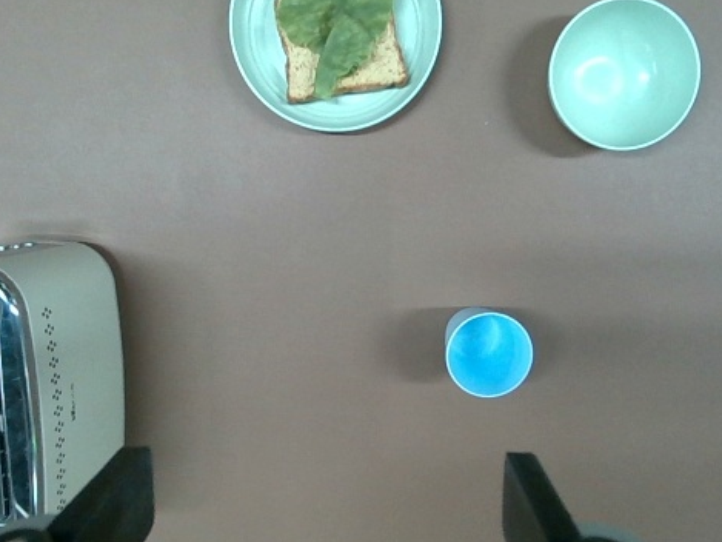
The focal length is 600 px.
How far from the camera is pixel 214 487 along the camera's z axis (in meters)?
0.64

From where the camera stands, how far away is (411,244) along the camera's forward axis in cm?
60.2

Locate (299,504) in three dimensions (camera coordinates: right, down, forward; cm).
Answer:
(-6.5, 24.8, 63.8)

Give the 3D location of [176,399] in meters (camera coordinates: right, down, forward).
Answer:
(-0.193, 0.134, 0.626)

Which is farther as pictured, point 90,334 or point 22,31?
point 22,31

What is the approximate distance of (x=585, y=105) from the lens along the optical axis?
57.4 cm

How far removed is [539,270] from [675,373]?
7.07 inches

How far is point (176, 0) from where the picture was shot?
0.58 meters

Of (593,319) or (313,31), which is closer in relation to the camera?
(313,31)

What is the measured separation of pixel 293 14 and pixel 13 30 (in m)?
0.28

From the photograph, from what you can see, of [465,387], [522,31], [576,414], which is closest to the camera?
[465,387]

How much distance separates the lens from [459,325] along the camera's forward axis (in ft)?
1.77

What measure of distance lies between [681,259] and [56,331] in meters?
0.58

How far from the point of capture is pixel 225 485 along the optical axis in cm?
63.7

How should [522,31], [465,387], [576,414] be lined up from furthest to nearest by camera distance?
1. [576,414]
2. [522,31]
3. [465,387]

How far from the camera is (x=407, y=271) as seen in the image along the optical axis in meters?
0.61

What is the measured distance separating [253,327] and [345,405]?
0.412 feet

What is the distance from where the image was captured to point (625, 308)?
606 millimetres

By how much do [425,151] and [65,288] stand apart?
1.155 ft

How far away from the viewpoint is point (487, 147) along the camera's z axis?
59.0cm

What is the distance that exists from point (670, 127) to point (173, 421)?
573 mm

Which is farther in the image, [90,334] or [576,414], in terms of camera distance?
[576,414]

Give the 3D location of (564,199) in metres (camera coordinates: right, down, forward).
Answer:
(0.204, -0.072, 0.594)
